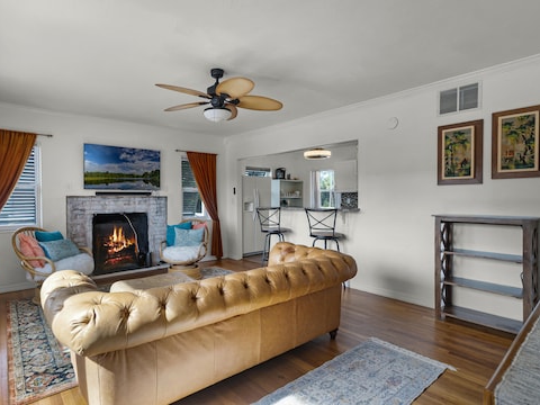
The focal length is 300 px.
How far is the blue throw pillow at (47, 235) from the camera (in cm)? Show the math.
Edge pixels: (35, 236), (63, 236)
True span ≈ 39.9 cm
Span in the image = 63 - 35 = 28 px
Depth = focal length * true span / span in the image = 300 * 39.9 / 28 = 427.5 cm
